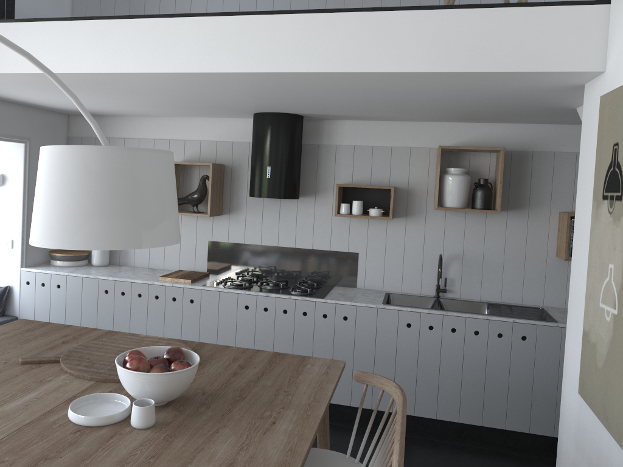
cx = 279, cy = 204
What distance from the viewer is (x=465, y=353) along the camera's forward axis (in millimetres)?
3757

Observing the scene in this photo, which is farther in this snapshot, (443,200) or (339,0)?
(443,200)

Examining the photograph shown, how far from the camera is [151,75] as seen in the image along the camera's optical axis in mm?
2930

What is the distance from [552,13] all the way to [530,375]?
2.44 metres

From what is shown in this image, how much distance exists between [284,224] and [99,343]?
2261 millimetres

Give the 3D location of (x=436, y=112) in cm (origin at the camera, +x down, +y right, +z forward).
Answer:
(-65, 109, 377)

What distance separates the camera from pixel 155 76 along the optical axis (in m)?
2.94

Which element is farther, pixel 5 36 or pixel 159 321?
pixel 159 321

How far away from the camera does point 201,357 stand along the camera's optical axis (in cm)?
257

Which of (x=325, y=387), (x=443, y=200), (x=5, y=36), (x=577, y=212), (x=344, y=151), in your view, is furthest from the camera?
(x=344, y=151)

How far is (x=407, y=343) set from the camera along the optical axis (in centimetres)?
385

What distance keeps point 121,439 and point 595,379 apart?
173 cm

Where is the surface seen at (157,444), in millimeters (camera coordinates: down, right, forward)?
(767, -392, 1720)

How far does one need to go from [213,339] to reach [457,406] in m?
1.86

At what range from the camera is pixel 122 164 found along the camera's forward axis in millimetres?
1509

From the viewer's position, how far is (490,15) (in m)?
2.42

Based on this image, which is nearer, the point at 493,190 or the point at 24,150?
the point at 493,190

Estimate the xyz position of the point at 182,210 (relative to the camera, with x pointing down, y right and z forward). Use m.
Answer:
(0.05, -0.89, 4.88)

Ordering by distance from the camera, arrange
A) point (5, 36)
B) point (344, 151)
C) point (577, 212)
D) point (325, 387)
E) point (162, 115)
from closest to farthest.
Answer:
point (325, 387) → point (577, 212) → point (5, 36) → point (344, 151) → point (162, 115)

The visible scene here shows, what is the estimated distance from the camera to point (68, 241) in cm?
148

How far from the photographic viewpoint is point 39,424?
1.82 metres

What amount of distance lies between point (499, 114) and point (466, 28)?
1.44 metres

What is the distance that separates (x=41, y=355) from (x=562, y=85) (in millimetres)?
2809
